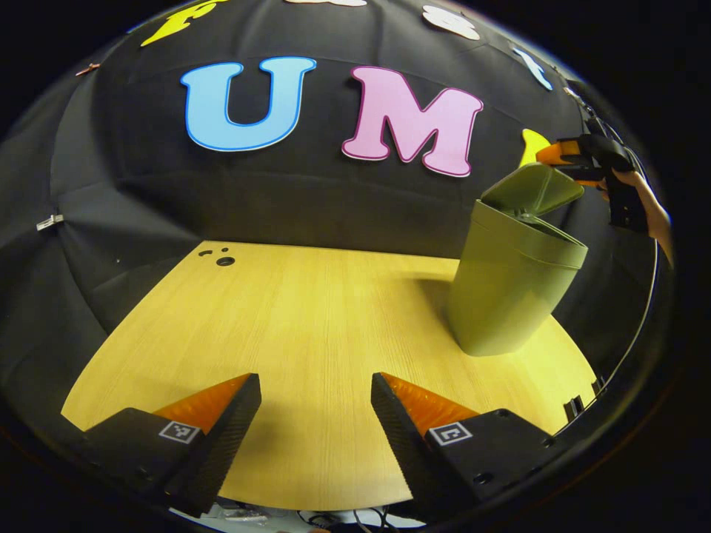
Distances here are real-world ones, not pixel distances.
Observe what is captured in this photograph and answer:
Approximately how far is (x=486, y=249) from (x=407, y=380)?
29.3 cm

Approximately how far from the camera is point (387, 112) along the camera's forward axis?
0.46 metres

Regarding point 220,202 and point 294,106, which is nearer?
point 294,106

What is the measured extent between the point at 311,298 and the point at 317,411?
0.29 meters

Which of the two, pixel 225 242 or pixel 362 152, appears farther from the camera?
pixel 225 242

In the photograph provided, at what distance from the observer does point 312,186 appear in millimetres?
568

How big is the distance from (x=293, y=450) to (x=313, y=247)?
645 millimetres

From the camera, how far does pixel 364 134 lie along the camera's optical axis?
490 millimetres

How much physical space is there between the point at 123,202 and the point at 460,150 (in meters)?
0.99

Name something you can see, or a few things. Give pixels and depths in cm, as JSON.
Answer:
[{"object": "green garbage bin", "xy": [512, 284], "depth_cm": 32.5}, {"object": "wooden desk", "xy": [289, 311], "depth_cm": 46.3}]

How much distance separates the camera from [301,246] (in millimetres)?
743

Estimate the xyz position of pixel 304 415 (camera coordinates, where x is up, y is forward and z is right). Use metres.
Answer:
(-0.231, 0.258, -0.061)

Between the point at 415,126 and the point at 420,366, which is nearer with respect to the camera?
the point at 420,366

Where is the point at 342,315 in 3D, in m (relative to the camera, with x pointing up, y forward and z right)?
(-0.115, 0.480, -0.025)

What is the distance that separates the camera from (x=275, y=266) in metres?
0.62

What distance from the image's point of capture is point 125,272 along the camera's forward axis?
0.50 meters

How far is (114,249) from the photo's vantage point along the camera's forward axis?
0.45 m

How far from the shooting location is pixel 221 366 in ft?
0.98
